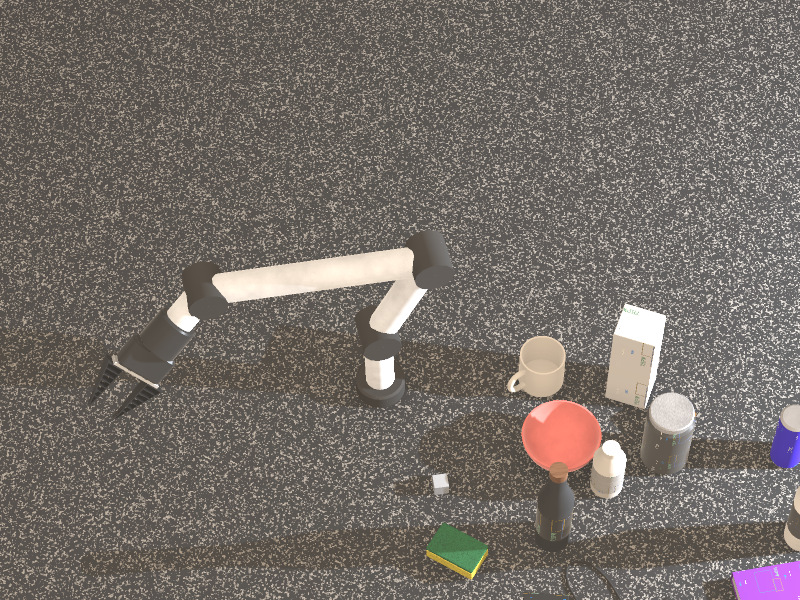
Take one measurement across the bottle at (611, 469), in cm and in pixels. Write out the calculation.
Actual span: about 5.5 cm
Endpoints: (592, 467), (624, 471)
Span in pixels = sqrt((624 - 592)^2 + (471 - 467)^2) = 32 px
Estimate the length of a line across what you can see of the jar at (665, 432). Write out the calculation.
Actual span: about 8.0 cm
Endpoints: (644, 428), (691, 438)
Span in pixels = sqrt((691 - 644)^2 + (438 - 428)^2) = 48 px
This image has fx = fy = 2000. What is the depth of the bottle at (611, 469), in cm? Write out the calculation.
Distance from the camera = focal length * actual span / span in pixels = 2000 * 5.5 / 32 = 343.8 cm
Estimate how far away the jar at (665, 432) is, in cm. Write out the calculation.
Distance from the camera = focal length * actual span / span in pixels = 2000 * 8.0 / 48 = 333.3 cm
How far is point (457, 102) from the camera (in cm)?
392.0
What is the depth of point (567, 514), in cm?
327.2
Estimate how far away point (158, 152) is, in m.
3.863
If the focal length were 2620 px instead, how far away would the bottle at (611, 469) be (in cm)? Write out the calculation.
Distance from the camera = focal length * actual span / span in pixels = 2620 * 5.5 / 32 = 450.3 cm
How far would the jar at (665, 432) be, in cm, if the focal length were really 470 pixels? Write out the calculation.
Distance from the camera = focal length * actual span / span in pixels = 470 * 8.0 / 48 = 78.3 cm
